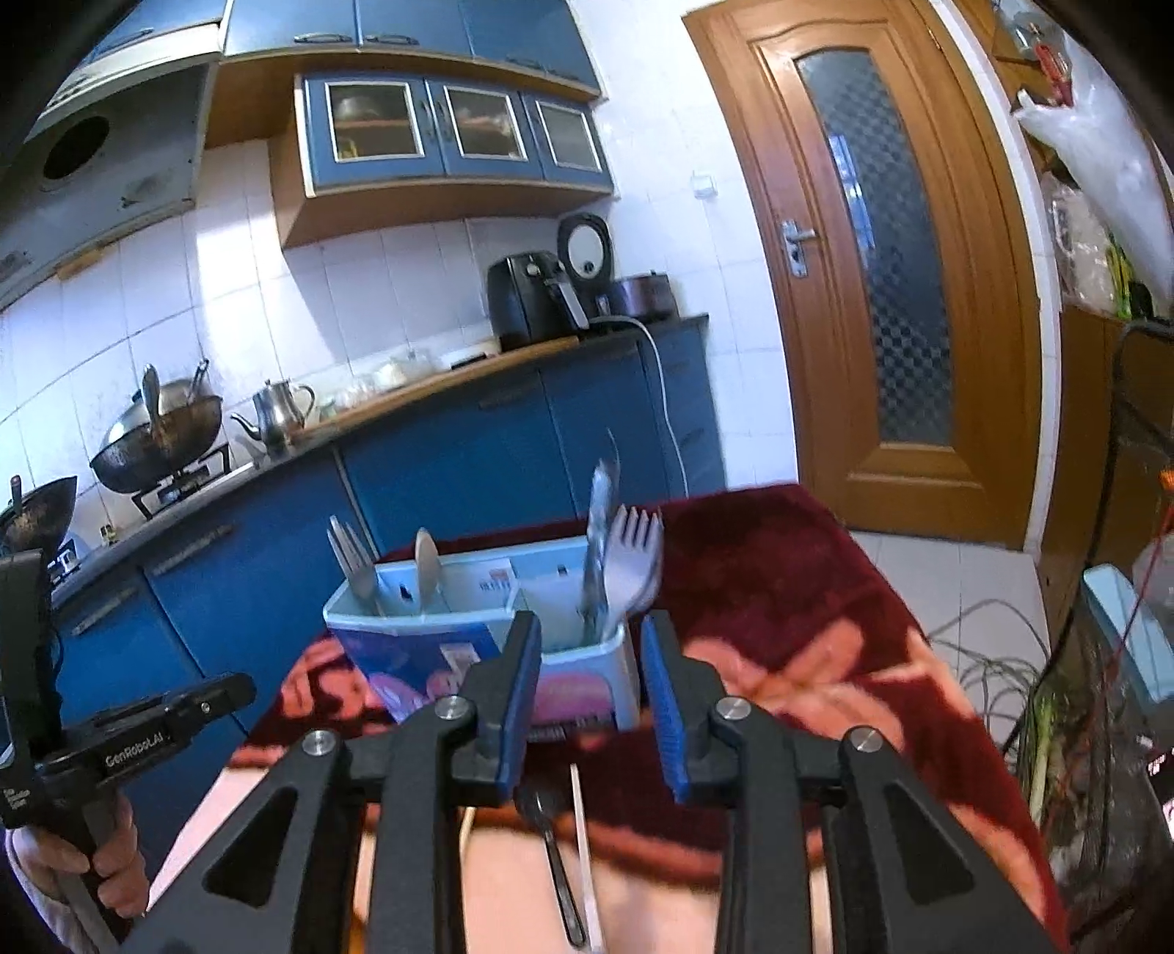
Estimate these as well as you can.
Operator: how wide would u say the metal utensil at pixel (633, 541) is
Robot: 2.6 centimetres or so.
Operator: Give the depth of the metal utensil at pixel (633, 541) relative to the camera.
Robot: I'd say 23.9 centimetres.
